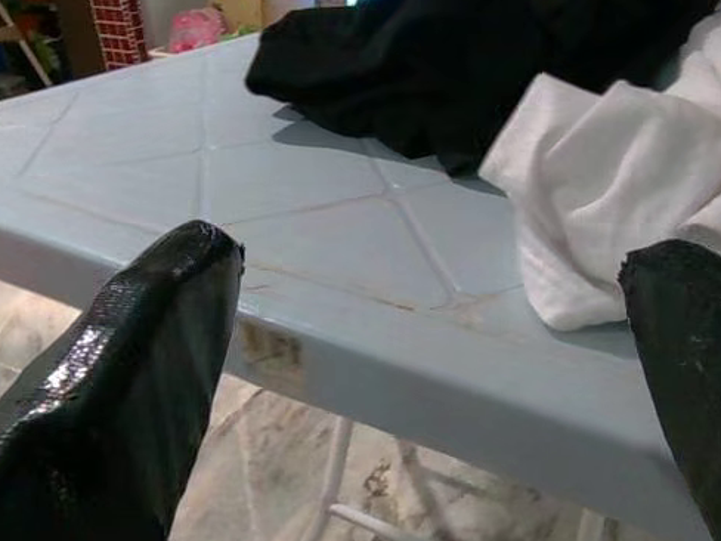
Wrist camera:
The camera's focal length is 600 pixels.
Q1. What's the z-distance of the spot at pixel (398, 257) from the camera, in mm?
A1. 286 millimetres or so.

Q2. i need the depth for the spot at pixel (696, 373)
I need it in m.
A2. Approximately 0.080 metres.

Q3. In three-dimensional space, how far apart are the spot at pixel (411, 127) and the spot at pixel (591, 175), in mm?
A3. About 161 millimetres.

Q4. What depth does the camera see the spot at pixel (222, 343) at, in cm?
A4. About 9.8 centimetres.

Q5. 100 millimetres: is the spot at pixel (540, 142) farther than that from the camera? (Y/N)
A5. Y

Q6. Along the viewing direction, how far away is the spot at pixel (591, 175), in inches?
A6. 9.5 inches from the camera.

